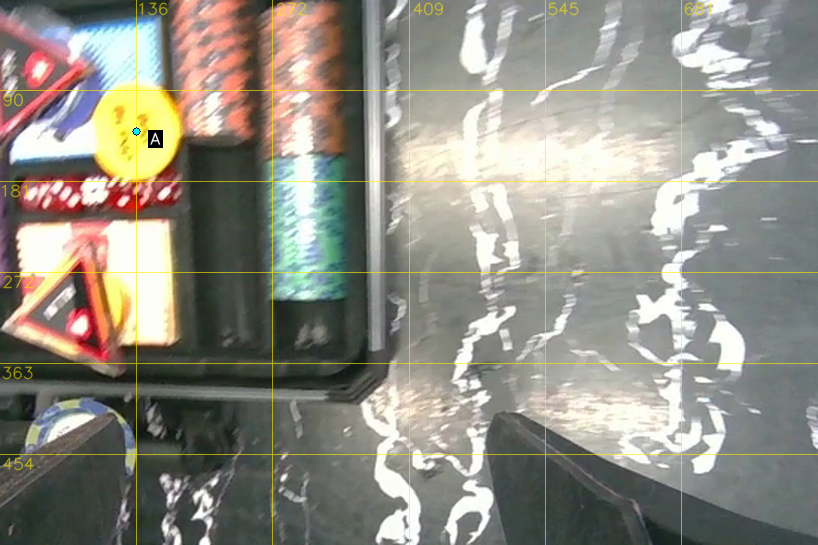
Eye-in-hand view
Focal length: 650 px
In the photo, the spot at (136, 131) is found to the left of the gripper.
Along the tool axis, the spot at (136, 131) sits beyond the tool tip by 217 millimetres.
